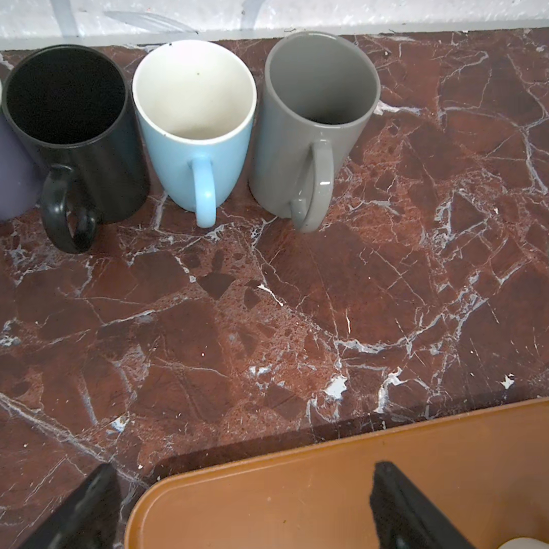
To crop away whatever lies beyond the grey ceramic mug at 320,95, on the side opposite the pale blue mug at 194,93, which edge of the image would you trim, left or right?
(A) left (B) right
B
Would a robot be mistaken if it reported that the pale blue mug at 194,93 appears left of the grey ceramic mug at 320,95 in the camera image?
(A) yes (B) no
B
